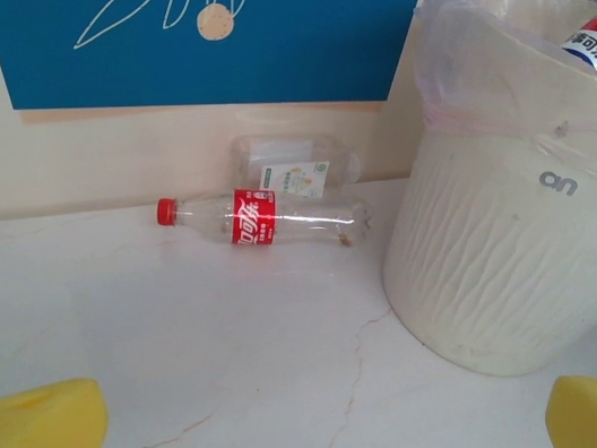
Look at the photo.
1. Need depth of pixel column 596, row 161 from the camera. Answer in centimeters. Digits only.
26.1
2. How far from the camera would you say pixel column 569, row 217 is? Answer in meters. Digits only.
0.291
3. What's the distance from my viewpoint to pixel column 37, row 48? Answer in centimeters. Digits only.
40.5
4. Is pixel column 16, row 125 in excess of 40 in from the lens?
No
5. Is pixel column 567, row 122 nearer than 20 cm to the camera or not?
No
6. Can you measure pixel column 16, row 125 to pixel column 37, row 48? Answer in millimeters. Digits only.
82
